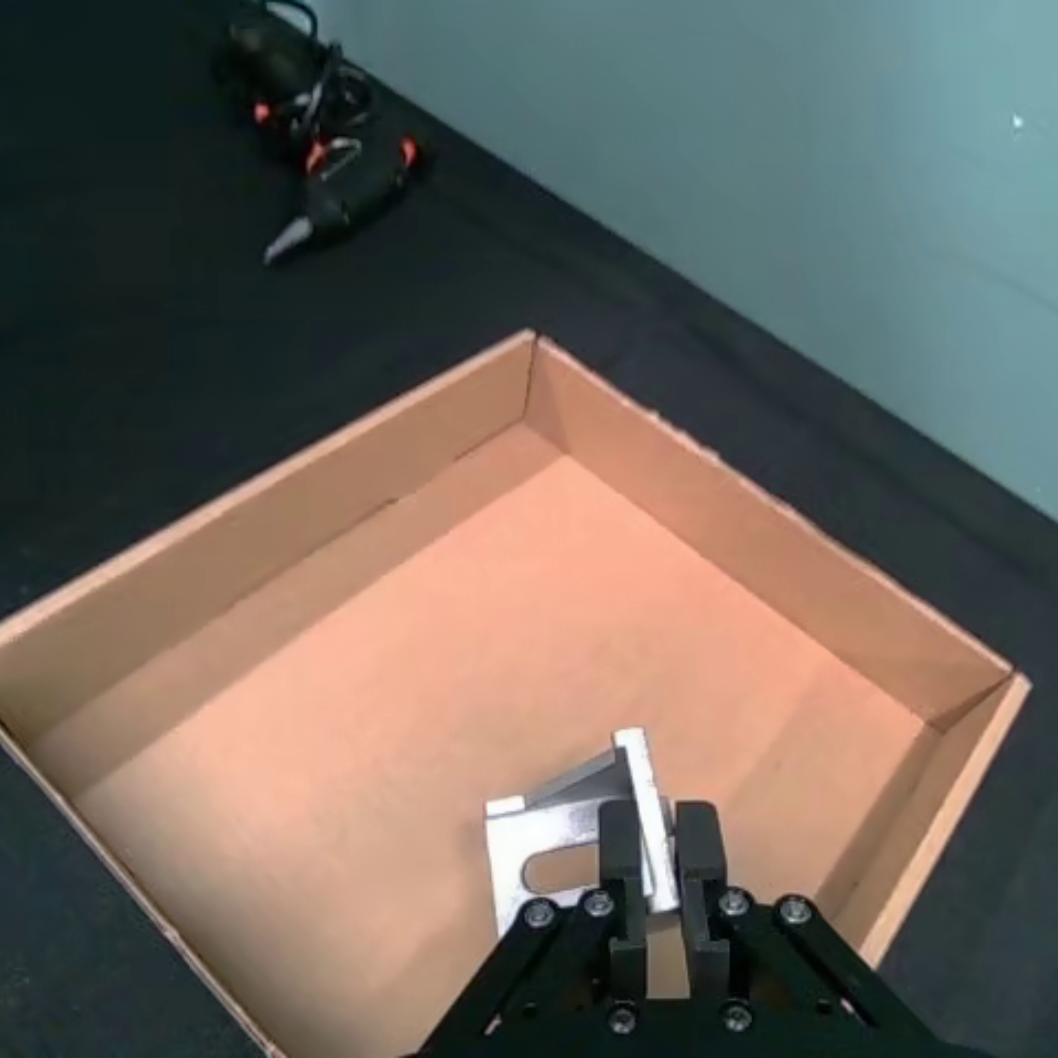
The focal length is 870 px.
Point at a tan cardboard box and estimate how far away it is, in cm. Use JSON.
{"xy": [276, 706], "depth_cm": 24.2}
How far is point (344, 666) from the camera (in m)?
0.254
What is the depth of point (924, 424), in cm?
68.6
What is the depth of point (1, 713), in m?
0.209
